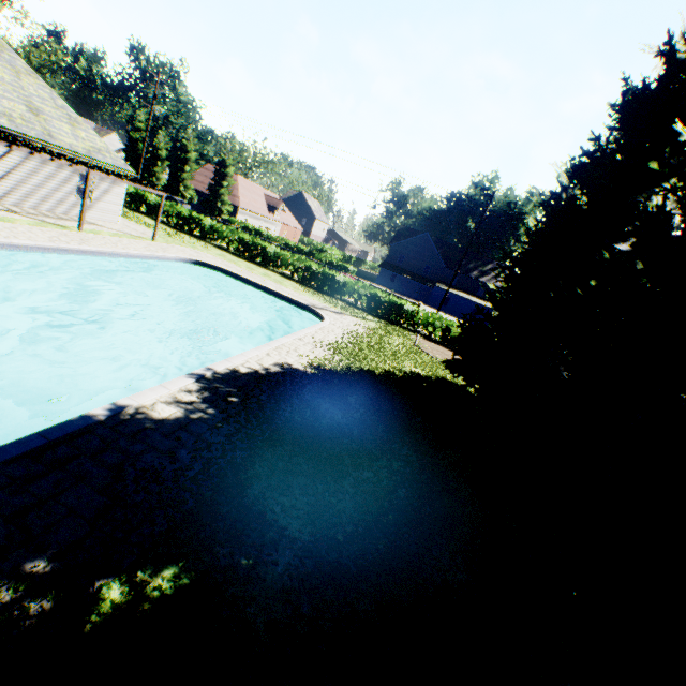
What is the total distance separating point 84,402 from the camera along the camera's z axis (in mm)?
9594

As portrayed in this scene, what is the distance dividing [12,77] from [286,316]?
17.8 metres

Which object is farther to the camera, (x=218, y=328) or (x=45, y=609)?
(x=218, y=328)

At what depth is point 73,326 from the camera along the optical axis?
44.4 ft

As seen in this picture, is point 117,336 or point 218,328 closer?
point 117,336

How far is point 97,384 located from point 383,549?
9.85 meters

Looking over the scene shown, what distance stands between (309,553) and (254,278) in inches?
797

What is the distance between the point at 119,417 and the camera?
626 cm

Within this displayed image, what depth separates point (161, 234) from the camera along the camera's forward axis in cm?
2531

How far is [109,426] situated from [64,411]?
443cm

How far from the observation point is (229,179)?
48375 mm

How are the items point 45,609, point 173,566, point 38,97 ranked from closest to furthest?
point 45,609 → point 173,566 → point 38,97

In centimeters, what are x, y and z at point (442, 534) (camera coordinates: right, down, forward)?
(190, 366, 656)

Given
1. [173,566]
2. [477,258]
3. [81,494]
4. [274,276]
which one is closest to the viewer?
[173,566]

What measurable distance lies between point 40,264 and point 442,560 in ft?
56.4

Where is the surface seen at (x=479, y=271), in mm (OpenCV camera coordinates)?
(23981, -12508, 60188)

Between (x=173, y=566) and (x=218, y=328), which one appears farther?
(x=218, y=328)

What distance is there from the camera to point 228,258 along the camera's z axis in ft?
86.8

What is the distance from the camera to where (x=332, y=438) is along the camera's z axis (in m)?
8.16

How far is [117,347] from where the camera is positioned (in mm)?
13289

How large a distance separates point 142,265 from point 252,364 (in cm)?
1217

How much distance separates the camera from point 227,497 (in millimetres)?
5449

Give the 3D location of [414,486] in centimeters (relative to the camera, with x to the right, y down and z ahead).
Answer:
(159, 319, 766)
